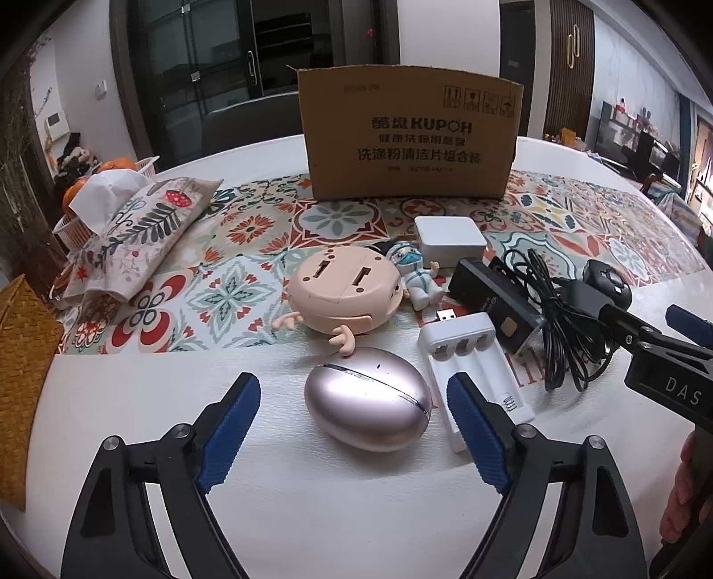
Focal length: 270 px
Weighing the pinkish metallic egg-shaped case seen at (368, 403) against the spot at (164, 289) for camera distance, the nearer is the pinkish metallic egg-shaped case seen at (368, 403).
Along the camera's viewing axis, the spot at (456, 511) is 9.8 centimetres out.
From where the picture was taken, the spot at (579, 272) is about 19.6 centimetres away.
